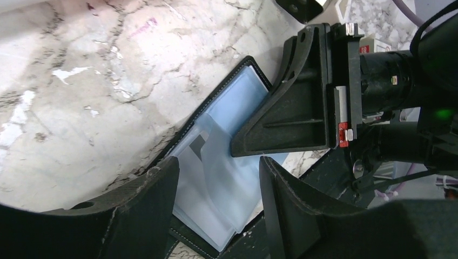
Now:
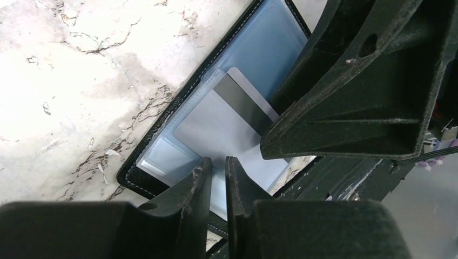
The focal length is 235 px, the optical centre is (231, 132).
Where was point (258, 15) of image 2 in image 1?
[241, 77]
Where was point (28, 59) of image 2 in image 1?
[85, 107]
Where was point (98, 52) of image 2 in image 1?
[130, 102]
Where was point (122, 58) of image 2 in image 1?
[146, 106]
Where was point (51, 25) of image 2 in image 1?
[102, 85]
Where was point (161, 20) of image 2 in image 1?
[174, 81]
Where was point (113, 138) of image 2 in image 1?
[134, 165]
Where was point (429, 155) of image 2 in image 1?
[382, 183]
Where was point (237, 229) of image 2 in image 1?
on the gripper
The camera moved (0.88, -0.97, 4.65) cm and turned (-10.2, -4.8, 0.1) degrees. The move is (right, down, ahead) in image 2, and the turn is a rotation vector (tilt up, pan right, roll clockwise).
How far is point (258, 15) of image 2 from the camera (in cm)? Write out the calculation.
In image 1: (241, 77)
Lens distortion: small
With the camera's turn undone = (241, 77) rotated by (10.2, 4.8, -0.1) degrees = (262, 30)
Shift in y = 30 - 15 = 15 px
Pixels from centre = 30 - 132 = -102 px
Depth = (focal length * move down - pixels from centre * move ahead) / shift = (235 * (-0.97) - (-102) * 4.65) / 15 = (-227.95 - (-474.3)) / 15 = 246.35 / 15 = 16.4 cm
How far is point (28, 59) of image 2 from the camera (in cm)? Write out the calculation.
In image 1: (85, 107)
Lens distortion: small
With the camera's turn undone = (85, 107) rotated by (10.2, 4.8, -0.1) degrees = (107, 66)
Shift in x = 107 - 28 = 79 px
Pixels from centre = 107 - 231 = -124 px
Depth = (focal length * move right - pixels from centre * move ahead) / shift = (235 * 0.88 - (-124) * 4.65) / 79 = (206.8 - (-576.6)) / 79 = 783.4 / 79 = 9.9 cm
